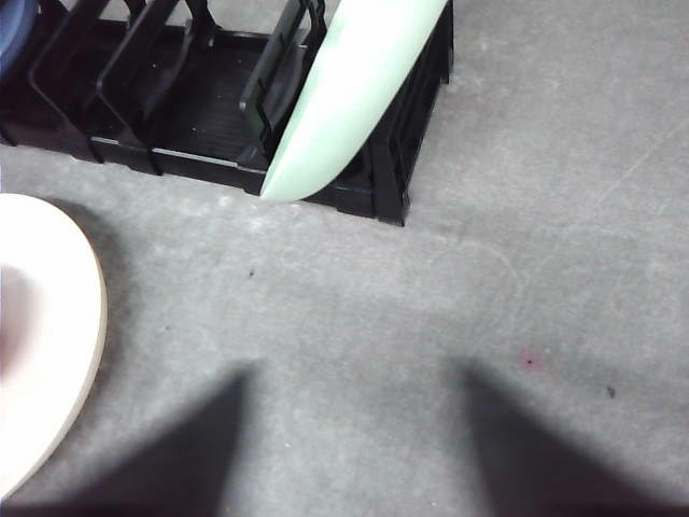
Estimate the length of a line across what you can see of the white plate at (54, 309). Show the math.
True span ≈ 14.3 cm
Opposite edges: (53, 206), (53, 449)
Span in the image = 449 − 206 = 243 px
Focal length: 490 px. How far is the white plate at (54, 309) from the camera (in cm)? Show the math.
Depth = focal length × true span ÷ span in the image = 490 × 14.3 ÷ 243 = 28.8 cm
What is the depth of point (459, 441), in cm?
22.9
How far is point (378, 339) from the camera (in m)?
0.256
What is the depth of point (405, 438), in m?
0.085
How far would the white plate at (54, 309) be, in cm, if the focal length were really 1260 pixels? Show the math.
Depth = focal length × true span ÷ span in the image = 1260 × 14.3 ÷ 243 = 74.1 cm
